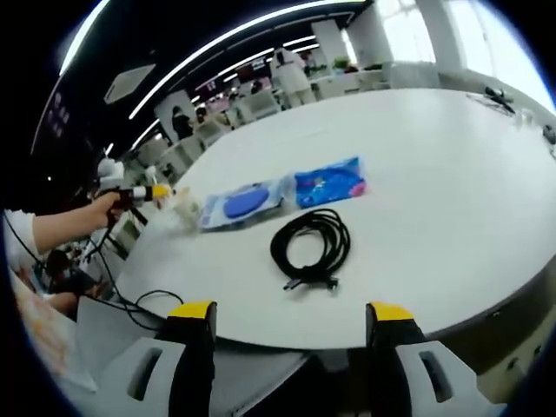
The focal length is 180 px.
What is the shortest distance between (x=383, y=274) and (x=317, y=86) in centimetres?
323.5

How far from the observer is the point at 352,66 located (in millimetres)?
2391

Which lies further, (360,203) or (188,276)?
(188,276)

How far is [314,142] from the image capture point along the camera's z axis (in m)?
0.503

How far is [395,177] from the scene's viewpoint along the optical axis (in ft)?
0.936

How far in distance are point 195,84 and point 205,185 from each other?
4942 mm

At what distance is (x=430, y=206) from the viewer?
0.216 m

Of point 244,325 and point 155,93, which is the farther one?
point 155,93

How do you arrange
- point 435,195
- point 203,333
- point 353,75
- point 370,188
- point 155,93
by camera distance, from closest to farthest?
point 203,333, point 435,195, point 370,188, point 353,75, point 155,93

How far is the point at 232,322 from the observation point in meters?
0.209

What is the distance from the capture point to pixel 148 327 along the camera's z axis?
24.1 cm

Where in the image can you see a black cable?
[311, 245]

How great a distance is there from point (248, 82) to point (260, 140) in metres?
2.863

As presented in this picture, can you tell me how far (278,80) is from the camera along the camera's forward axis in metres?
2.197

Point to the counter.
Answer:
[453, 174]

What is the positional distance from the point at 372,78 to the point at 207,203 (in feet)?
11.542

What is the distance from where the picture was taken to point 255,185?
1.380 ft

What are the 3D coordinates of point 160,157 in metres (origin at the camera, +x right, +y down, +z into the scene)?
(-3.016, -1.424, 3.428)

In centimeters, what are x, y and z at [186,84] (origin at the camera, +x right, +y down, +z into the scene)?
(-268.0, -352.4, 335.8)
